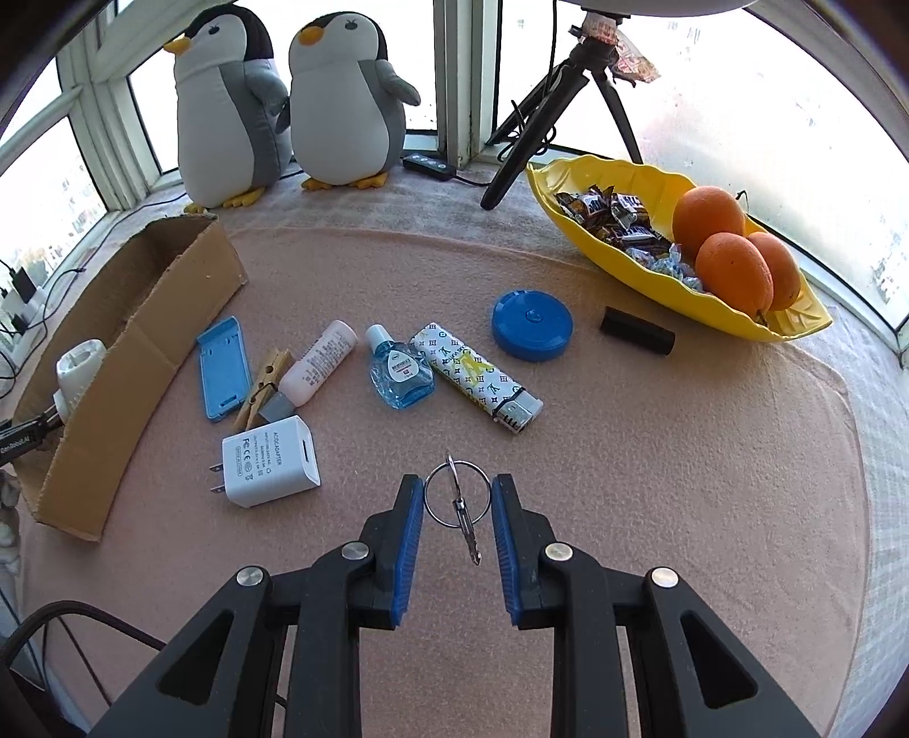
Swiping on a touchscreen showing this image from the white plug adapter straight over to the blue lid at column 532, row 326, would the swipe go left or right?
right

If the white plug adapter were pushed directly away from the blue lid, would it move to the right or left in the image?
left

